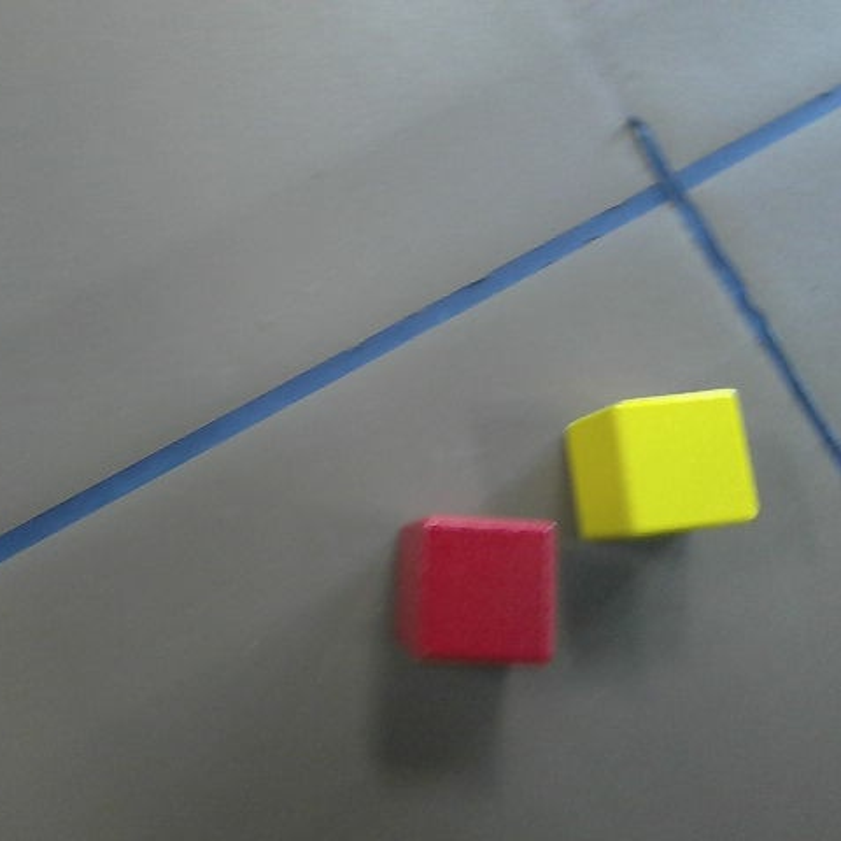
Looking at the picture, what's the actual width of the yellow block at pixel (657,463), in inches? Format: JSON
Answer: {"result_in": 2.6}
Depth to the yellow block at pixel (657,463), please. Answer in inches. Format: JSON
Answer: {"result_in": 11.8}
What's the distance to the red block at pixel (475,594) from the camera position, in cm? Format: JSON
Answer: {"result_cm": 29.2}
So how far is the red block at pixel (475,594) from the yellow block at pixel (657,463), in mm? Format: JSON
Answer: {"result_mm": 83}
